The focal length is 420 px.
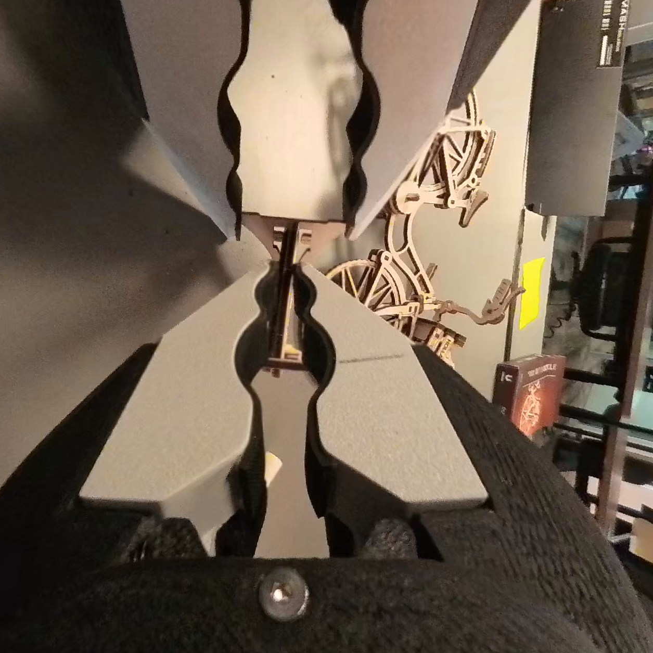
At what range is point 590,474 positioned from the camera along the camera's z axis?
7.164 ft

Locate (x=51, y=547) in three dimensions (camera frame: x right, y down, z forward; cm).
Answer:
(-3.9, 3.1, 5.7)

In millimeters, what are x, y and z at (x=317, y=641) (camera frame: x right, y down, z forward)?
(-2, 34, 49)

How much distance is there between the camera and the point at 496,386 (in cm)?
47.2

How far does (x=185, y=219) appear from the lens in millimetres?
147

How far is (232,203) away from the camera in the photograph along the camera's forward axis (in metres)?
0.132

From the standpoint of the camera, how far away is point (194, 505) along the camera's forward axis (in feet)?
0.216

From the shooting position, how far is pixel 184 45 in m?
0.086

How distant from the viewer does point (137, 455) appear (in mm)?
69

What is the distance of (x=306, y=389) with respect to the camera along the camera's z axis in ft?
0.714

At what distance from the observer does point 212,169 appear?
4.59 inches
